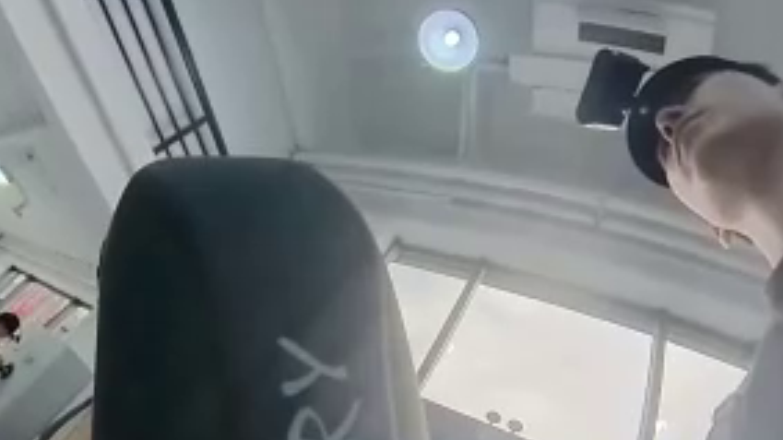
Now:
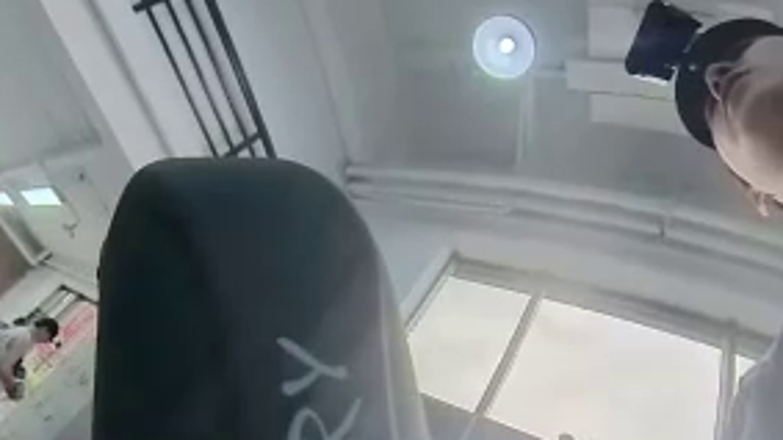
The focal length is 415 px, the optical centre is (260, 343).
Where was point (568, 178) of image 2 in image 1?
[507, 169]
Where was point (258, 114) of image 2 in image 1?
[206, 100]
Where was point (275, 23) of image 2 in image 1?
[226, 9]
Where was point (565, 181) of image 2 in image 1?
[504, 172]
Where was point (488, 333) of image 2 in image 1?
[424, 316]
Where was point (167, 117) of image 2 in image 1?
[113, 100]
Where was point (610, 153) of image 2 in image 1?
[549, 146]
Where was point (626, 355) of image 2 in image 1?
[557, 339]
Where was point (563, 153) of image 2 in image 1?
[503, 145]
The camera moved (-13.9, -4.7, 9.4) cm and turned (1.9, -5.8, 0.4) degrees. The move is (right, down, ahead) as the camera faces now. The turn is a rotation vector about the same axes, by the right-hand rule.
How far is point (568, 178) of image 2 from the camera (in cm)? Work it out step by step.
Match in image 1: (507, 169)
Lens distortion: too large to triangulate
Estimated depth: about 307.2 cm
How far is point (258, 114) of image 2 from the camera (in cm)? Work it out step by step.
Match in image 1: (206, 100)
Lens distortion: too large to triangulate
Estimated depth: about 330.3 cm
